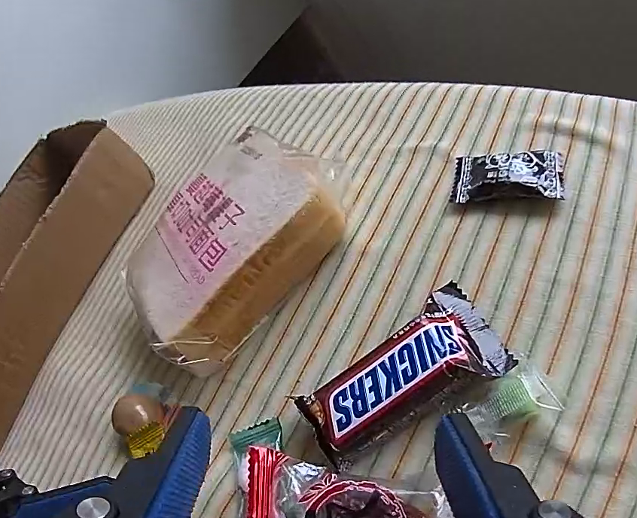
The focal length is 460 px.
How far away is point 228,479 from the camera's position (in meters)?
0.179

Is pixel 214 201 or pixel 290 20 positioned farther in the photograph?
pixel 290 20

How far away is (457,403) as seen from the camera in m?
0.152

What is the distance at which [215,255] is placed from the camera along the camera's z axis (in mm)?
194

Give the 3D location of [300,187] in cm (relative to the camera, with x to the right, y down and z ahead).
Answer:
(-0.7, -3.0, 19.5)

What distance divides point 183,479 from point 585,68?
68.8 centimetres

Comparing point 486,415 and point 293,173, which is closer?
point 486,415

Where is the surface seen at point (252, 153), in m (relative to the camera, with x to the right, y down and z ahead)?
(-0.031, -0.051, 0.217)

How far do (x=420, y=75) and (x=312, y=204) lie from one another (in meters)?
0.645

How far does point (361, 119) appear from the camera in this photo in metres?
0.269

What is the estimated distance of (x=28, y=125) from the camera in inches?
17.61

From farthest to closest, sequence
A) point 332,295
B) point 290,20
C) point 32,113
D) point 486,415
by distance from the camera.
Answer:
point 290,20 → point 32,113 → point 332,295 → point 486,415

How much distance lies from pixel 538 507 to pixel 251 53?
724 millimetres

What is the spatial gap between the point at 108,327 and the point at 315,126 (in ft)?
0.604

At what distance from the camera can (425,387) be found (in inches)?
5.86

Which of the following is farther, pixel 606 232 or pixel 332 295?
pixel 332 295

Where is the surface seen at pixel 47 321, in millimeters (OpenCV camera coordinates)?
(-192, 41, 287)

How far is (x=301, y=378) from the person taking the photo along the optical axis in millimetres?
193

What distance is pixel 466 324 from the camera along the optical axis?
0.526 ft

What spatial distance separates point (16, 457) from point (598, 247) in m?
0.363

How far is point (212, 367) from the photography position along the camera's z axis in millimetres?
206

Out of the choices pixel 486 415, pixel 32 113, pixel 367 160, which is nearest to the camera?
pixel 486 415

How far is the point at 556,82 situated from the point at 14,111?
72.0 cm
